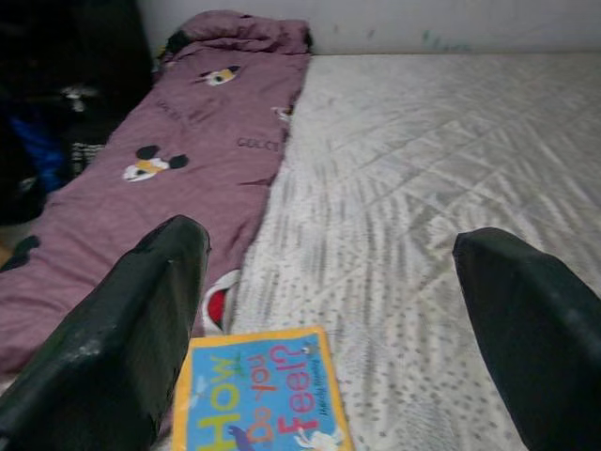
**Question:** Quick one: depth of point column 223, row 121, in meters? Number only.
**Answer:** 0.942

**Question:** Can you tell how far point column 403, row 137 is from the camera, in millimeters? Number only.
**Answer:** 899

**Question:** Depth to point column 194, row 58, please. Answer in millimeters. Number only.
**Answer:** 1264

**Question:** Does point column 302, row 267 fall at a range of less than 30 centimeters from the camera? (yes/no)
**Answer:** No.

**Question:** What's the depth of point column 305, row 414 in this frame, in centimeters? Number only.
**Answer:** 43.1

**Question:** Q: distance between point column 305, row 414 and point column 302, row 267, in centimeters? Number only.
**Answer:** 22.9

